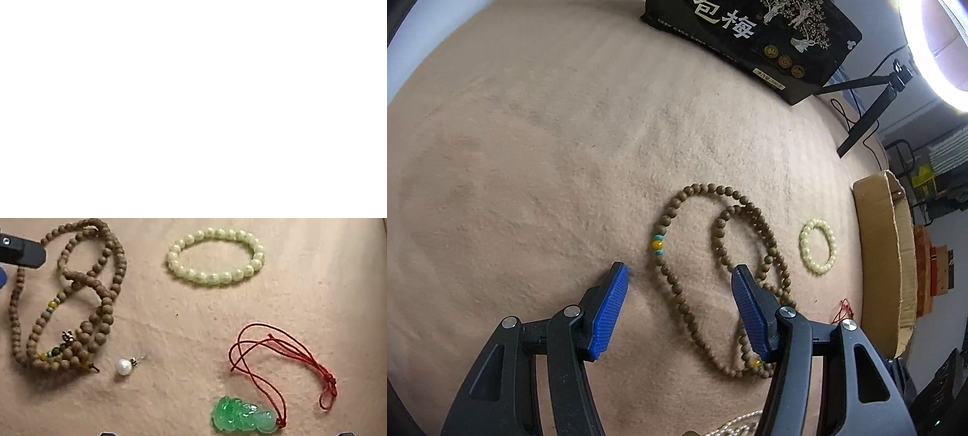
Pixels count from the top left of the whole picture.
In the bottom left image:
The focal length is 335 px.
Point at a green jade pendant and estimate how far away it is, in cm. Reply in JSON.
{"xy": [243, 416], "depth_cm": 15.2}
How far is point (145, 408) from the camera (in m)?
0.161
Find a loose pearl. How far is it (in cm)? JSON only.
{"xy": [123, 365], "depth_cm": 17.0}
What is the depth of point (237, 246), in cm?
22.1
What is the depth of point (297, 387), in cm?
16.1
